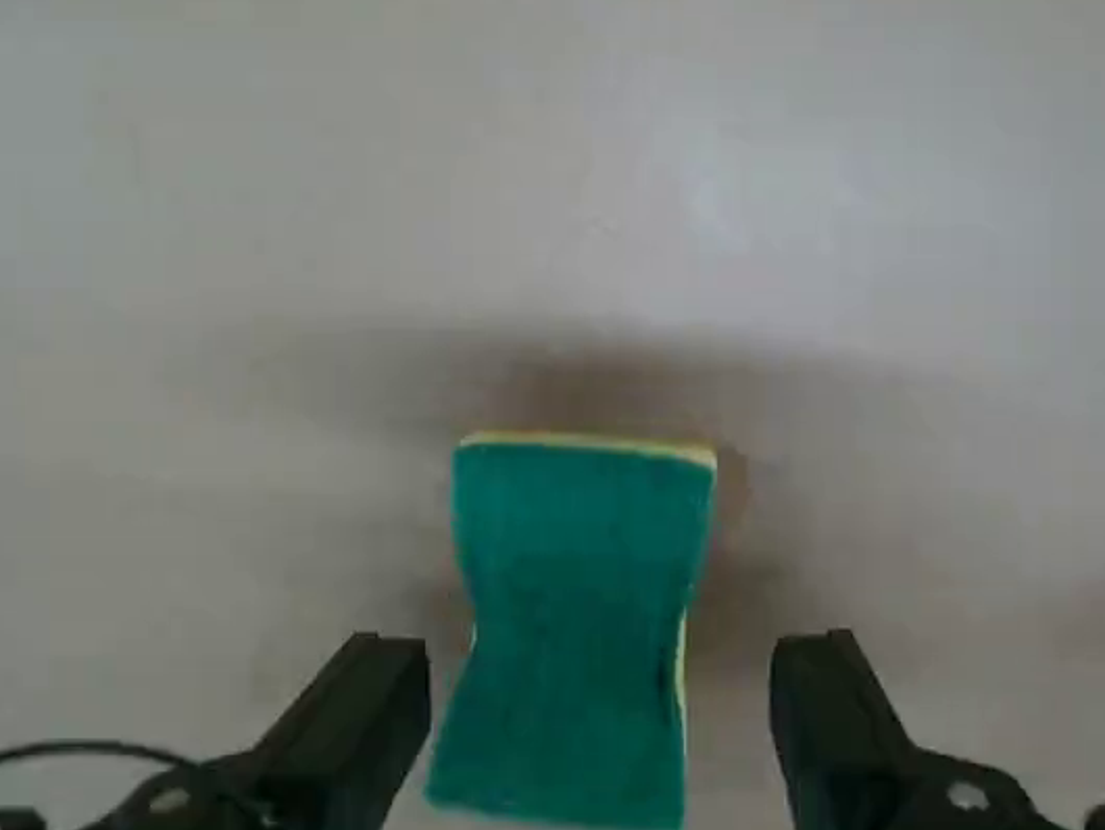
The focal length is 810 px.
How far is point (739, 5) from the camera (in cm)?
22.0
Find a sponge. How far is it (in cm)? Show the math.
Pixel: (582, 532)
Opposite edges: (551, 821), (587, 437)
Size in the image = sqrt((587 - 551)^2 + (821 - 437)^2) = 386 px
True size: about 10.3 cm
Distance = focal length * true size / size in the image = 810 * 10.3 / 386 = 21.6 cm
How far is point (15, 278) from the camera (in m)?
0.24
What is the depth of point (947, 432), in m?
0.23
